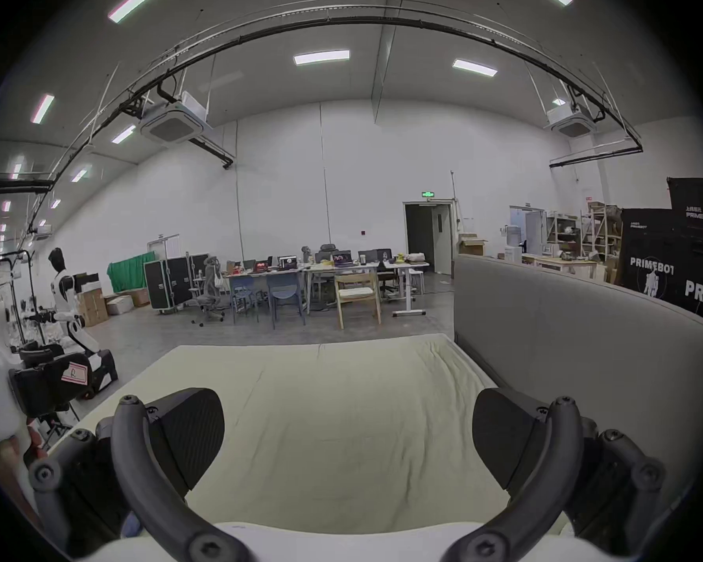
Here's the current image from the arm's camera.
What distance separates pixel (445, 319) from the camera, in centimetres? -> 293 centimetres
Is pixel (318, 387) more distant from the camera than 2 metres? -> No
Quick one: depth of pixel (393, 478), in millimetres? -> 448 millimetres
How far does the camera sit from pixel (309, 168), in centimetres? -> 565 centimetres
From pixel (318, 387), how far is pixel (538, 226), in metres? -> 9.78 metres
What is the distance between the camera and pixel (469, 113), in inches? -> 211 inches
